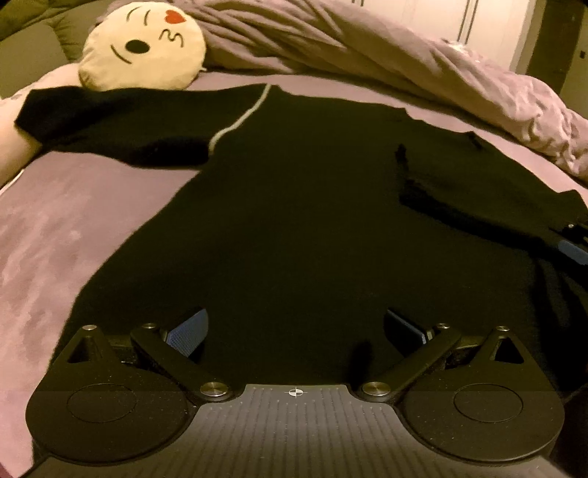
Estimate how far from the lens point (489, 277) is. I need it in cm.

20.5

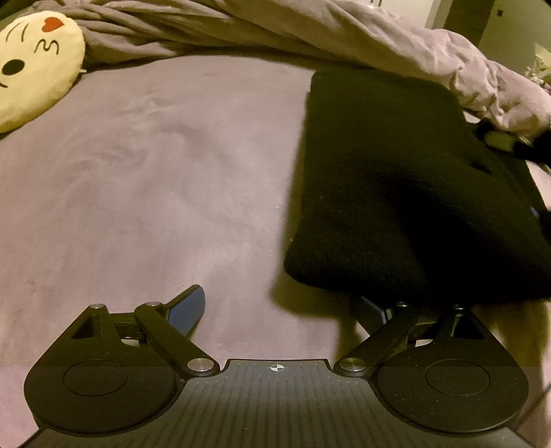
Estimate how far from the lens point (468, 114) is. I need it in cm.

42.1

